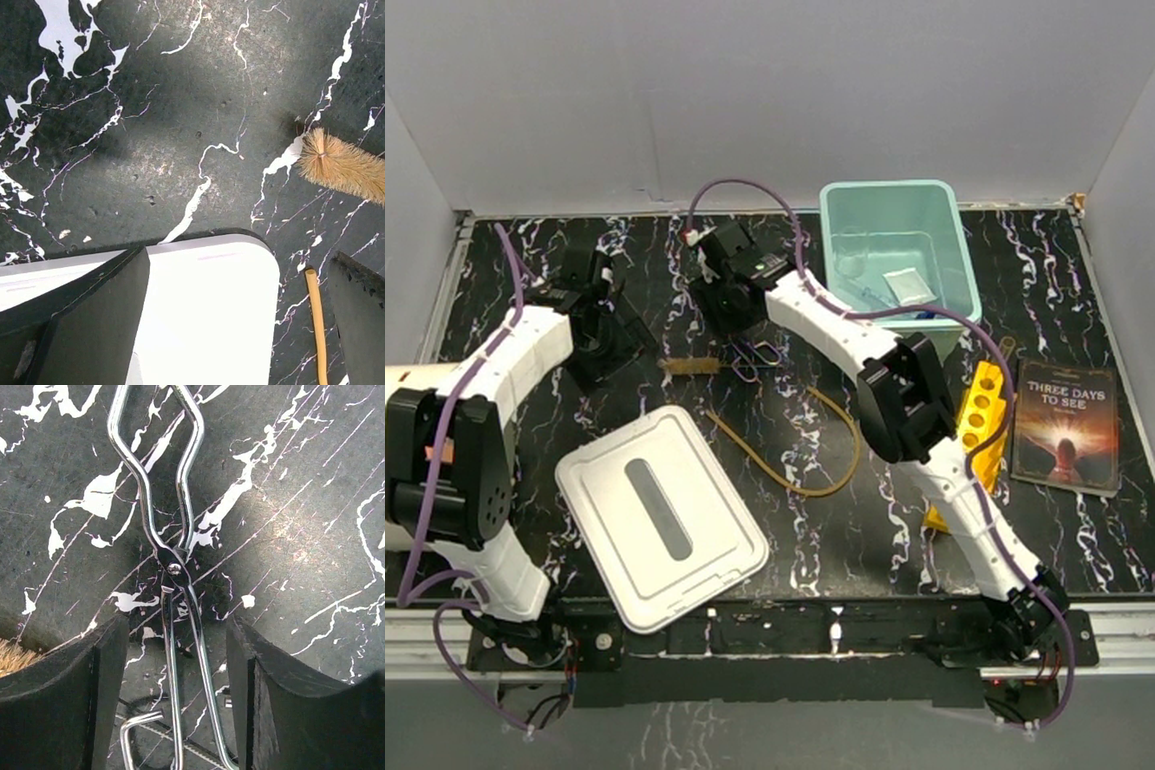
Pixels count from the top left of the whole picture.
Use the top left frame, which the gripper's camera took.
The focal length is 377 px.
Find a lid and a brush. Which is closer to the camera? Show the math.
Lid: pixel (214, 345), depth: about 26.0 cm
Brush: pixel (357, 169), depth: about 20.3 cm
Comparison: 20.3 < 26.0
Closer to the camera: brush
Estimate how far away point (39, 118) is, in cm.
16.6
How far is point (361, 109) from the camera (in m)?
0.21
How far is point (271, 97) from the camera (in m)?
0.19
